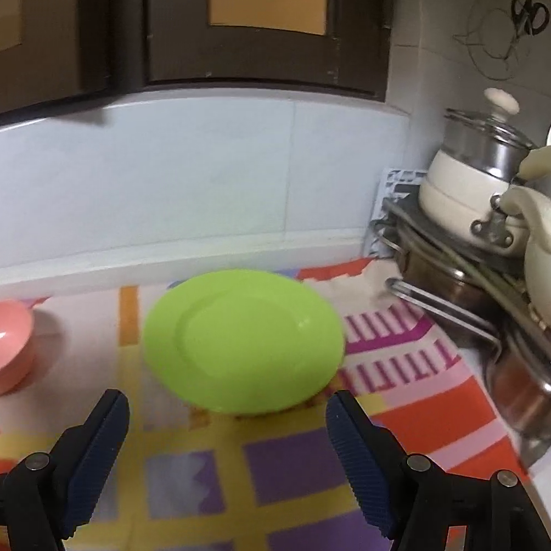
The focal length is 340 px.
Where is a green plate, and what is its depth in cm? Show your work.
Pixel: (244, 340)
Edges: (141, 342), (344, 342)
Span in pixels = 344 - 141 = 203 px
Real span ≈ 21.5 cm
Depth = focal length · real span / span in pixels = 340 · 21.5 / 203 = 36.0 cm
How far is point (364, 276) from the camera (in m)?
0.455
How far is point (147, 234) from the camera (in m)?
0.414
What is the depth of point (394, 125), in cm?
37.6
